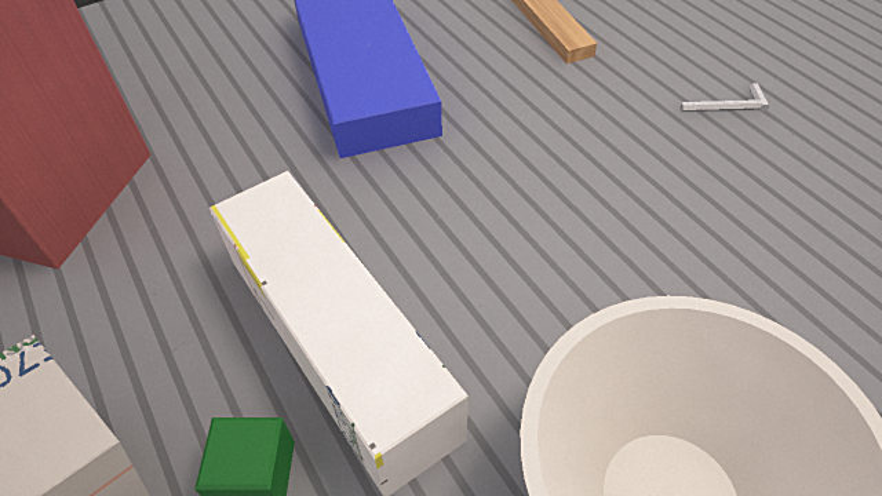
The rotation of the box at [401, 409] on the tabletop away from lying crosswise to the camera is 55 degrees.
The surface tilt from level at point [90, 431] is 8 degrees.
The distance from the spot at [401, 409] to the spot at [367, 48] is 21 centimetres.
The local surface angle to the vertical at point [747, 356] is 30 degrees.
